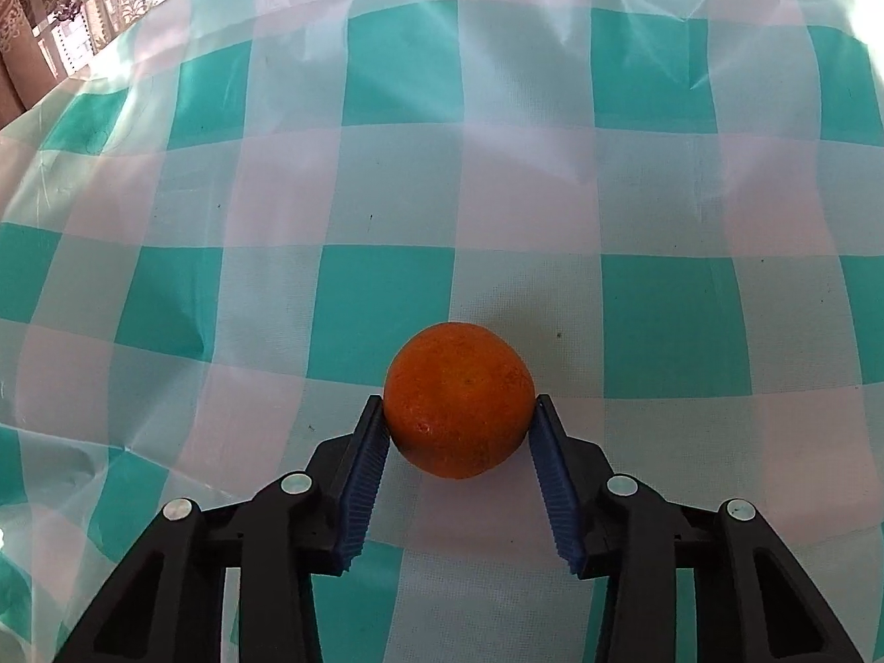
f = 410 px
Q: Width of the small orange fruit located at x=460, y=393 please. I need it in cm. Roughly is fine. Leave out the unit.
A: 4
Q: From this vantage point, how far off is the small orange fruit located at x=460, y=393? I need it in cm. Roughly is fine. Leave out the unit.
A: 10
